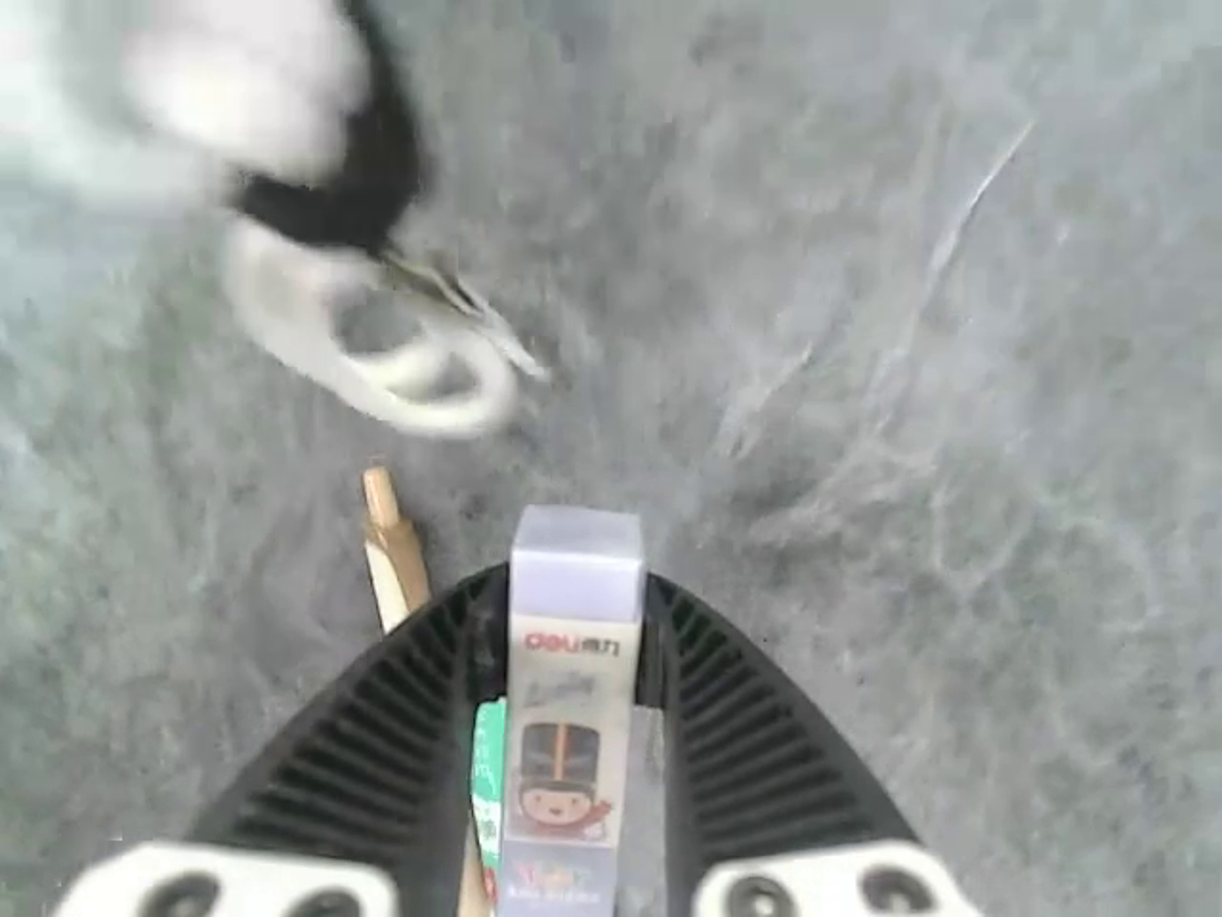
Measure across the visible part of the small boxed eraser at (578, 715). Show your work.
Physical size ≈ 1.7 cm
Edge pixels: (509, 709), (630, 721)
Apparent size = √((630 - 509)² + (721 - 709)²) = 122 px
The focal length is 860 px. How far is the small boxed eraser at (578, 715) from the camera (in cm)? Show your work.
Depth = focal length × physical size / apparent size = 860 × 1.7 / 122 = 12.0 cm
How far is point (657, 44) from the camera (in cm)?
18.4
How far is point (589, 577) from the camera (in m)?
0.117
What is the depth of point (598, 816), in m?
0.124
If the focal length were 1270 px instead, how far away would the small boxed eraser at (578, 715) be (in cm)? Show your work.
Depth = focal length × physical size / apparent size = 1270 × 1.7 / 122 = 17.7 cm
